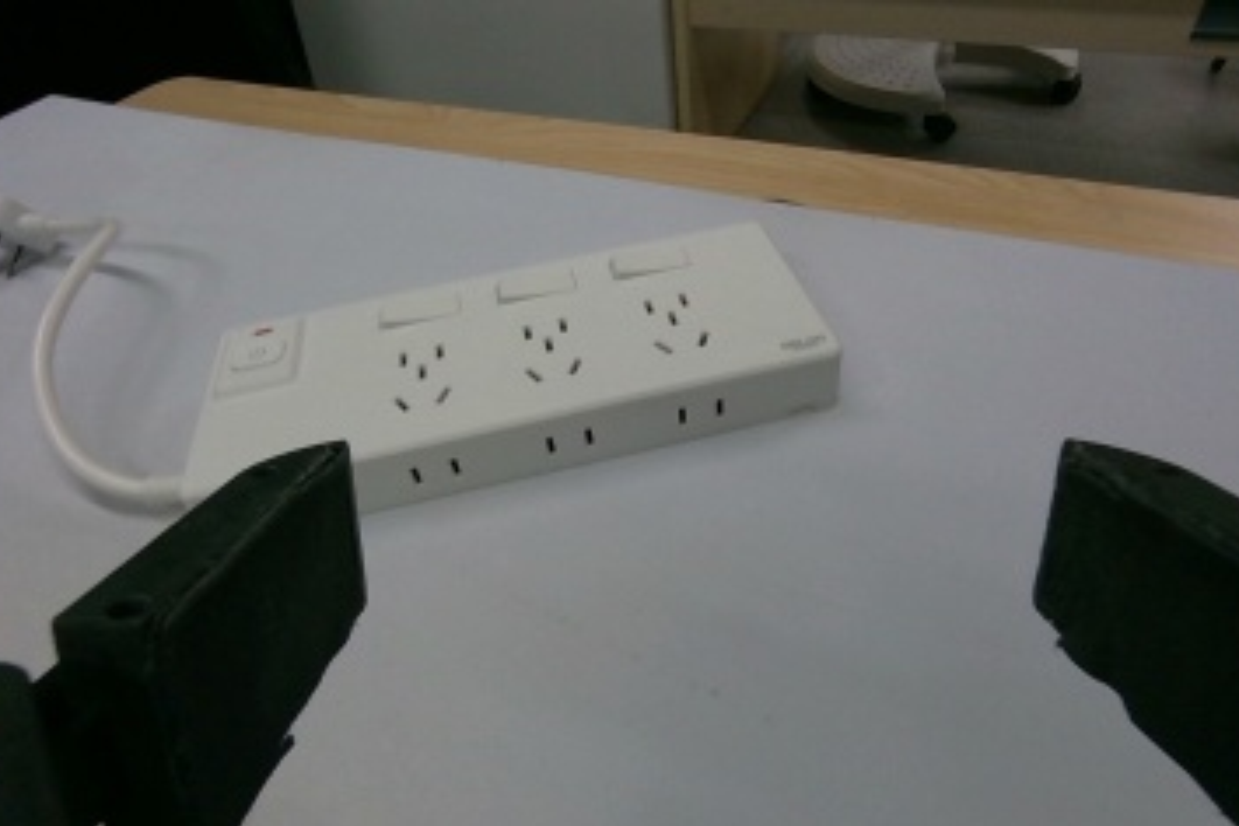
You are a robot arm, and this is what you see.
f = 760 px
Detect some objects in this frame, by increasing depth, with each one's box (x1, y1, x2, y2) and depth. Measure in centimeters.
- white power strip: [182, 224, 840, 511]; 25.1 cm
- office chair base: [808, 35, 1082, 144]; 166.1 cm

